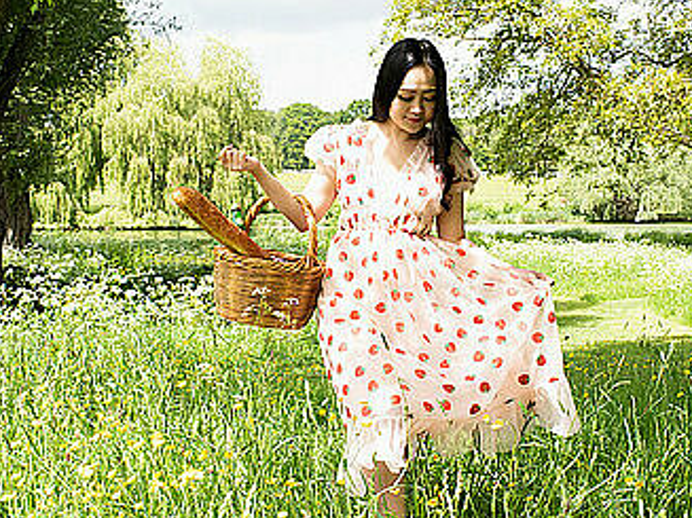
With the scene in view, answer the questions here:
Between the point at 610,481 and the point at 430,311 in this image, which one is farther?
the point at 430,311

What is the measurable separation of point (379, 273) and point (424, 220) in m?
0.33

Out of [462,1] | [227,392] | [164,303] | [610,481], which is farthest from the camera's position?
[462,1]

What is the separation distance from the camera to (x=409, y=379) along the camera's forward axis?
347 centimetres

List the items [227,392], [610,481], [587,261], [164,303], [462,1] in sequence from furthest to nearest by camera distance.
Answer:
[462,1] → [587,261] → [164,303] → [227,392] → [610,481]

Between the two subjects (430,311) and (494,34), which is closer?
(430,311)

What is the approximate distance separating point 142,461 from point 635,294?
10.2 meters

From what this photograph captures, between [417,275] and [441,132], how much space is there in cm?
54

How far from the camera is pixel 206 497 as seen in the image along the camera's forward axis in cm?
323

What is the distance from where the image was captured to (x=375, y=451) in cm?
327

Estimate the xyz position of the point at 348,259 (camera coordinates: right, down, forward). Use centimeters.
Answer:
(1, 0, 364)

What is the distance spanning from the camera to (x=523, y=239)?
2273 centimetres

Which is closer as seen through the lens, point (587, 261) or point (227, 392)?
point (227, 392)

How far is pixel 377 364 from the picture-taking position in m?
3.42

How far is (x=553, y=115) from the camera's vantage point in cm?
1953

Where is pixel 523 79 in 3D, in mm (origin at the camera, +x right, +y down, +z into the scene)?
(3363, -3401, 19843)

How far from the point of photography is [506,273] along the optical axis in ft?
12.2

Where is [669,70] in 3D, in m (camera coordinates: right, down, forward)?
(5.27, -3.07, 17.00)

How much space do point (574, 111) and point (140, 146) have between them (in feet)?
36.9

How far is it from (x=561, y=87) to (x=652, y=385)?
15.6 m

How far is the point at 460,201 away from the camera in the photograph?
3.91m

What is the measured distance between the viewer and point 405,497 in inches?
133

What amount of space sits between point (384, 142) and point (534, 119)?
16.5 metres
